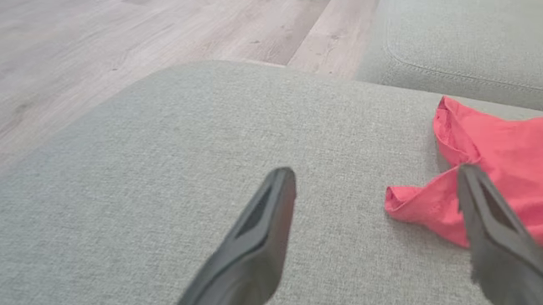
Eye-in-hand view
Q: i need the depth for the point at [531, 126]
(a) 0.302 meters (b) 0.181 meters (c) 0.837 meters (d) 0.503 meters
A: (a)
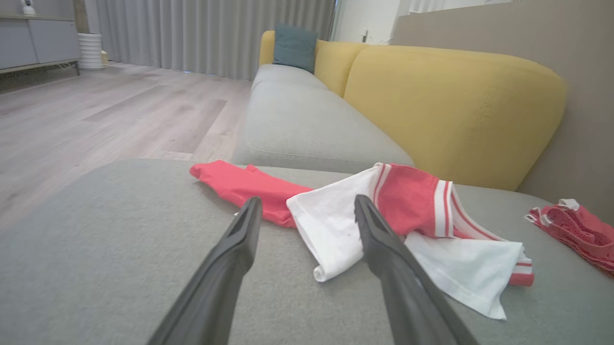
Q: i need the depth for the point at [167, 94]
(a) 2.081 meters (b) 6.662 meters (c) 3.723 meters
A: (a)
